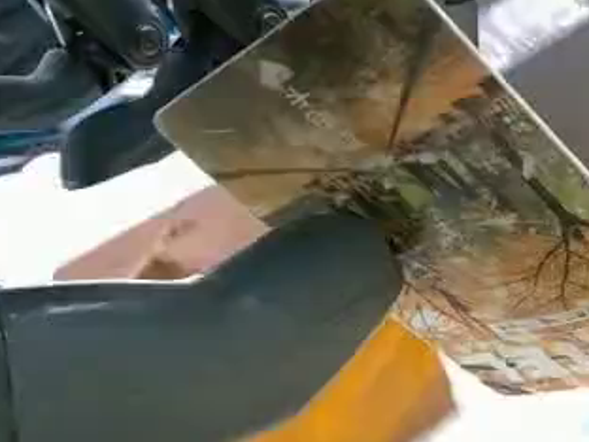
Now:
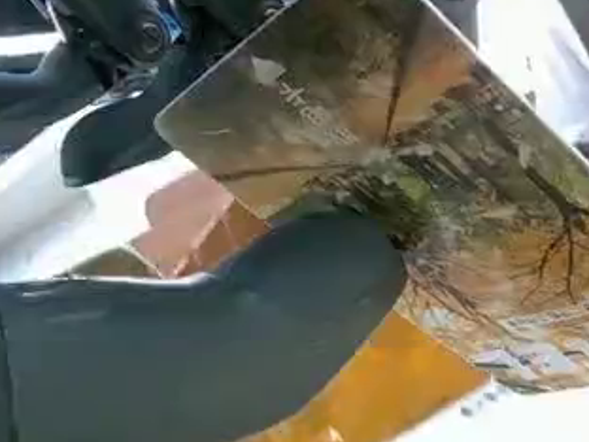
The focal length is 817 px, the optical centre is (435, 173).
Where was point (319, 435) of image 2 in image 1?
out of view
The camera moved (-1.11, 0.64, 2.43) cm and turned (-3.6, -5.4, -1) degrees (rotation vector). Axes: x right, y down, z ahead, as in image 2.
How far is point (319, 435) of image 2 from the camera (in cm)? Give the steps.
In image 1: out of view, so can't triangulate
Estimated depth: about 24.0 cm
